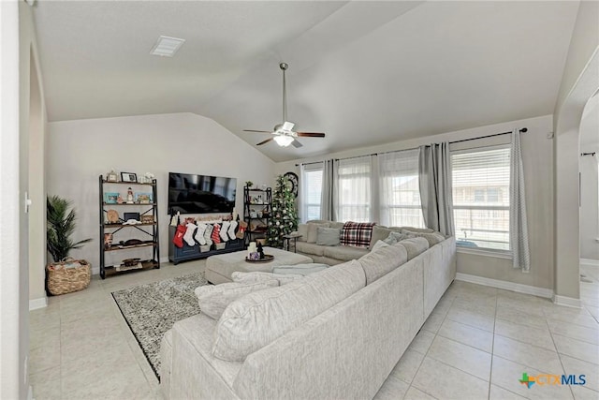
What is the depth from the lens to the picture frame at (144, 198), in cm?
474.6
